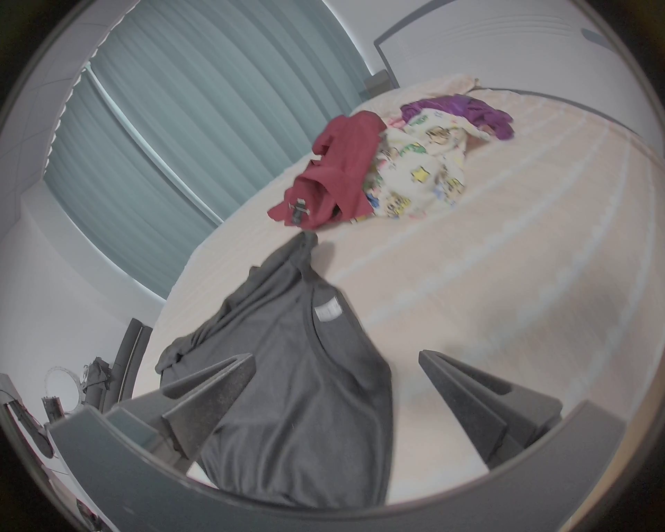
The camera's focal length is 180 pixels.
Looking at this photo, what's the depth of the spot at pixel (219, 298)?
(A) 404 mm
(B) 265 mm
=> A
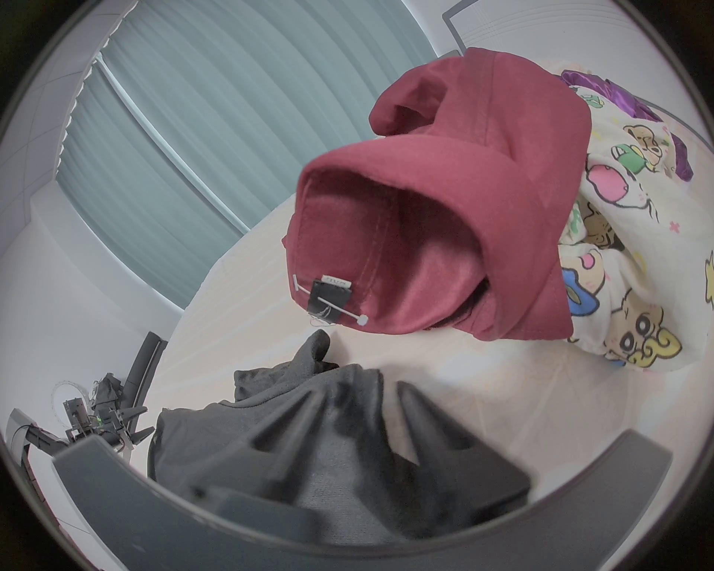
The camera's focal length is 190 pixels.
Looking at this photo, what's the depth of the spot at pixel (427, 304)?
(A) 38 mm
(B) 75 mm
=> B
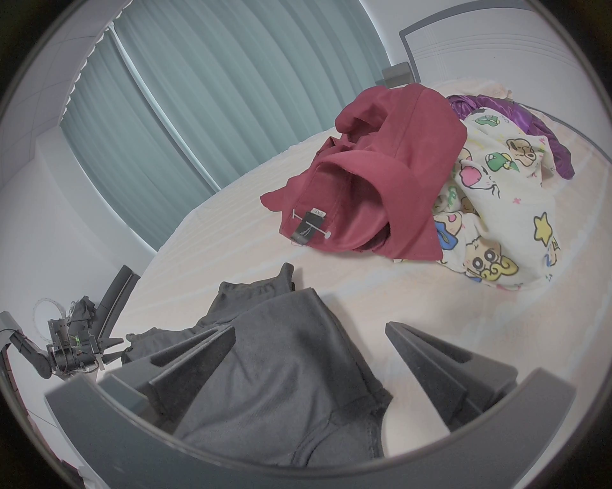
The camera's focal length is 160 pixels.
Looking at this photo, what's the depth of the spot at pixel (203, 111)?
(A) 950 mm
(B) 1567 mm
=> A
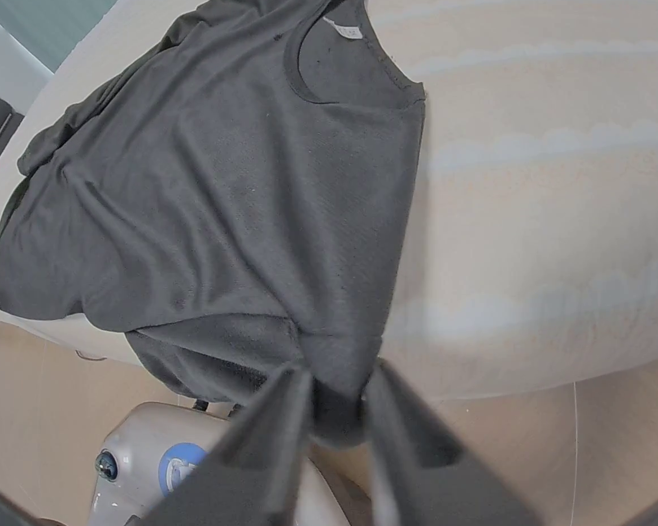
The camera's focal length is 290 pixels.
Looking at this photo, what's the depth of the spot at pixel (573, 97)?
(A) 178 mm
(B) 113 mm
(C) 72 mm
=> B
